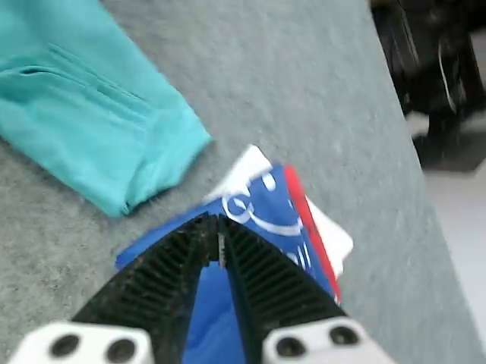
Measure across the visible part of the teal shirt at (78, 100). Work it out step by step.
Real size ≈ 12.1 cm
Edge pixels: (22, 151), (138, 48)
Size in the image = sqrt((138 - 22)^2 + (151 - 48)^2) = 155 px
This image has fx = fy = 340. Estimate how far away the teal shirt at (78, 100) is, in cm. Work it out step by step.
Depth = focal length * real size / size in the image = 340 * 12.1 / 155 = 26.5 cm
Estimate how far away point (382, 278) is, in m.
0.425
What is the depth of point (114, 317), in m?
0.083
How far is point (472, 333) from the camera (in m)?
0.505
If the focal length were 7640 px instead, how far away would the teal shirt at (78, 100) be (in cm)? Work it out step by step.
Depth = focal length * real size / size in the image = 7640 * 12.1 / 155 = 596.4 cm
